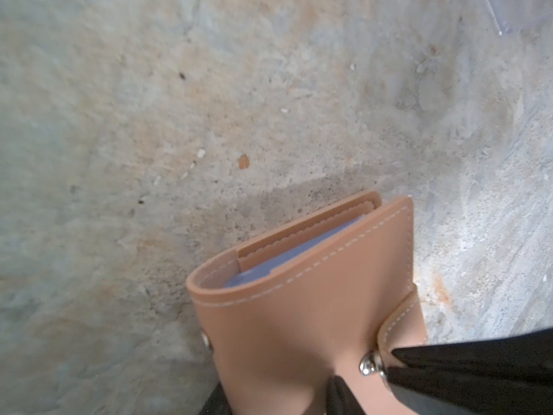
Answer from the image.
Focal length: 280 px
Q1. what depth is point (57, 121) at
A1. About 6.3 centimetres

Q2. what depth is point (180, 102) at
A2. About 7.3 centimetres

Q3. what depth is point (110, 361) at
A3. About 7.4 centimetres

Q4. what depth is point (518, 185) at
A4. About 15.8 centimetres

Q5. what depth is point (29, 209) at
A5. About 6.2 centimetres

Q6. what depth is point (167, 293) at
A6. About 7.8 centimetres

